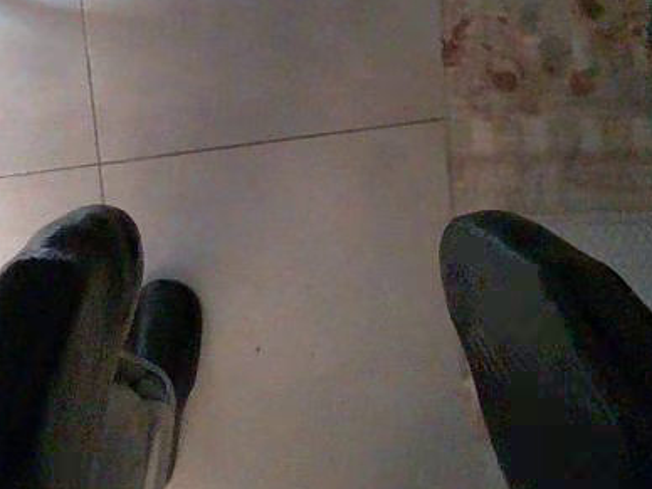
How far is the tiled floor at (257, 0) from me, looking through this camera in millimetres? Leave out the unit.

624

Depth estimate for point (239, 353), please. (Unit: millimetres) Leave out the unit.

642

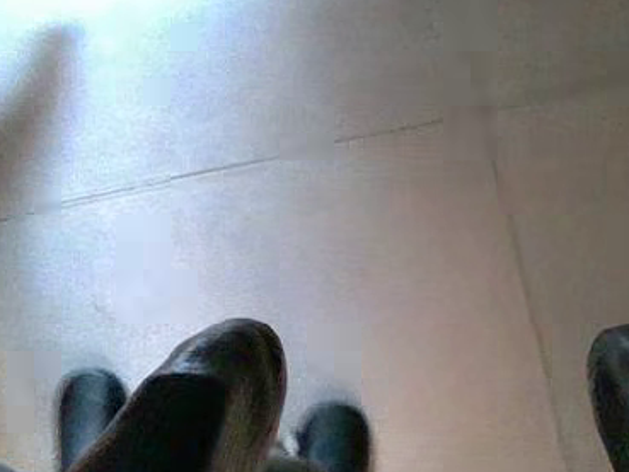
How far is the tiled floor at (406, 77) from me, looking through this camera in millimetres? Leave out the unit.

651

Depth estimate for point (256, 189), please. (Unit: millimetres) Leave out the unit.

657

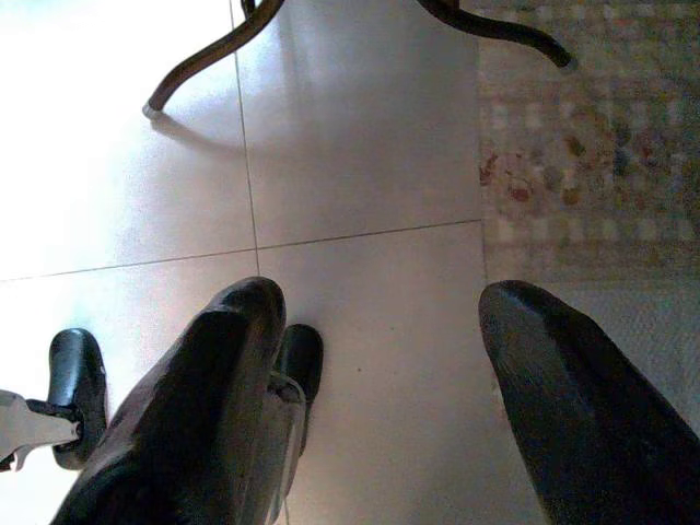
How far is the tiled floor at (361, 142) from me, looking through this camera in millimetres? Leave out the unit.

647

Depth estimate for point (423, 356), please. (Unit: millimetres) Leave out the unit.

637

